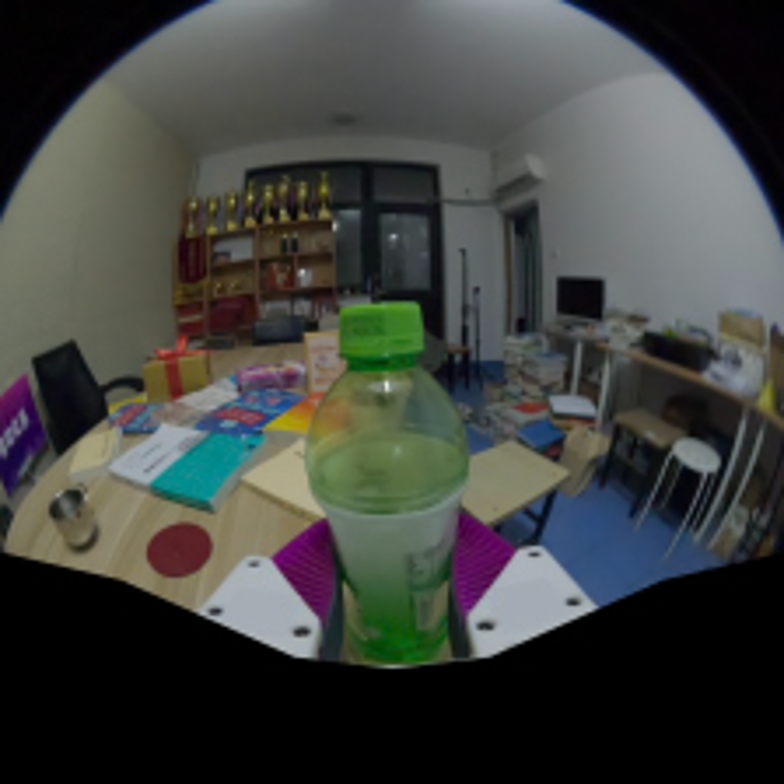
### So which is further, the monitor or the green cap?
a: the green cap b: the monitor
b

### For my lab report, what is the width of the green cap? [cm]
1.5 centimeters

### Need to know how long the green cap is before moving on. [cm]
2.4 centimeters

### How far from the camera would you say the green plastic bottle is?
a: 8.4 centimeters b: 26.4 centimeters c: 4.7 centimeters d: 14.9 centimeters
a

